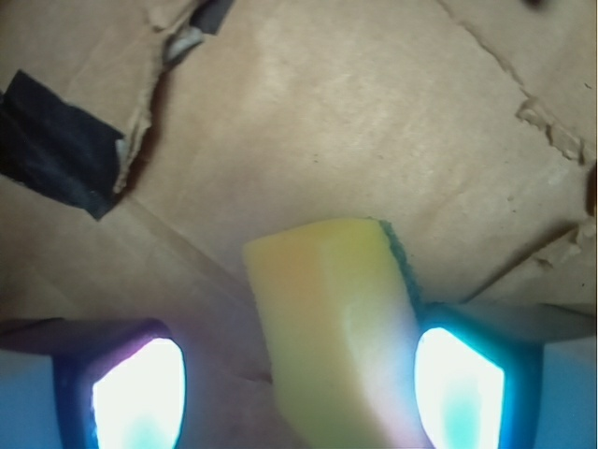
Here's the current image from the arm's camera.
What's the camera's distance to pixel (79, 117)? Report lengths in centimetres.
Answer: I'd say 8.0 cm.
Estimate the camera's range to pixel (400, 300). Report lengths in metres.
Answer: It's roughly 0.073 m from the lens.
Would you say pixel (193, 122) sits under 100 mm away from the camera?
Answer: yep
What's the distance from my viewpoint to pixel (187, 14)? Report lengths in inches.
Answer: Its depth is about 2.8 in.
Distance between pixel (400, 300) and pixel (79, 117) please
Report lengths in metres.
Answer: About 0.096 m, straight-line.
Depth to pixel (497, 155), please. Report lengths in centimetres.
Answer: Approximately 7.7 cm.
